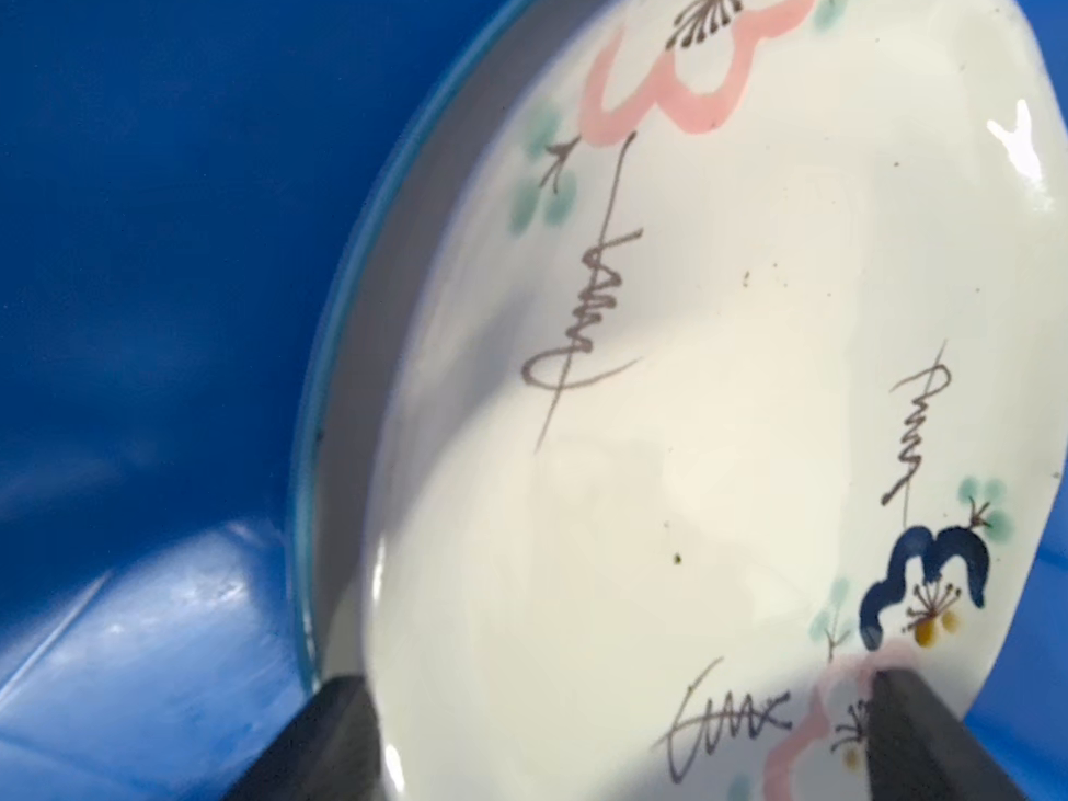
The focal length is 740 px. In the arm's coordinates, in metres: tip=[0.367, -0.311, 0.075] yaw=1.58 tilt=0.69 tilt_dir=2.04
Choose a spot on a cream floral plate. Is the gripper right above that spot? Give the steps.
Cream floral plate: pixel (693, 399)
Going straight down, the gripper lands at: (489, 614)
Error right in the picture: about 0.047 m
Error up in the picture: about 0.024 m
Picture right, in the arm's axes = (cos(yaw), sin(yaw)) = (cos(1.58), sin(1.58)) = (-0.009, 1.000)
Picture up, in the arm's axes = (-sin(yaw), cos(yaw)) = (-1.000, -0.009)
Move = error right * picture right + error up * picture up = 0.047 * (-0.009, 1.000) + 0.024 * (-1.000, -0.009) = (-0.024, 0.047) m
Goal = tip + move = (0.367, -0.311) + (-0.024, 0.047) = (0.343, -0.264) m
Distance to move = sqrt((-0.024)^2 + 0.047^2) = 0.053 m
Lined up (within 0.02 m)? 0.053 >= 0.02, so no
